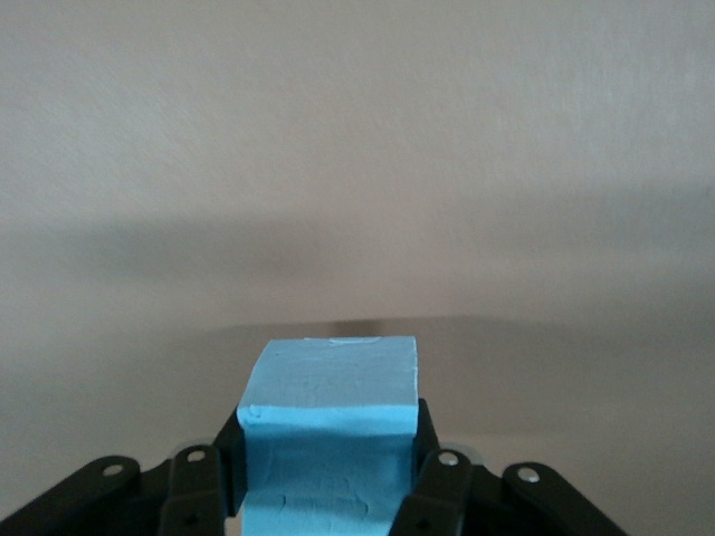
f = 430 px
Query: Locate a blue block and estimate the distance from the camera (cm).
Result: column 329, row 430, 13.3 cm
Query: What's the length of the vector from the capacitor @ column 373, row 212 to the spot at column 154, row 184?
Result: I can't answer that: there isn't a capacitor in the photo.
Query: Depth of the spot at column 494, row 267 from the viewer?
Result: That's 20.7 cm.
